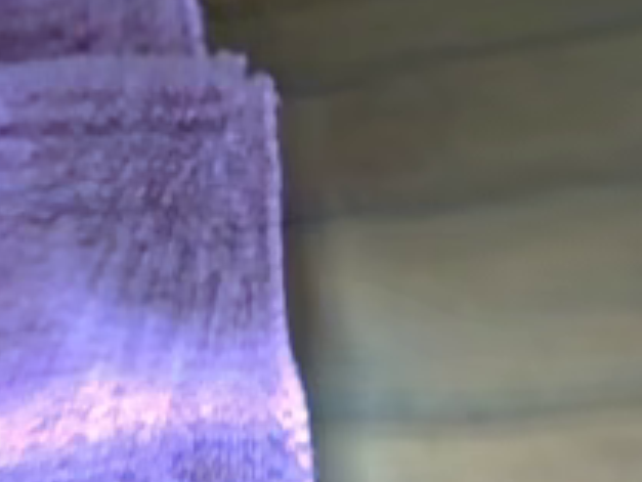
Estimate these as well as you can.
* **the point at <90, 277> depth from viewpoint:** 11.8 centimeters
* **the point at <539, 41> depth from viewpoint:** 12.9 centimeters
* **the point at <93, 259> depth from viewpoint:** 11.8 centimeters
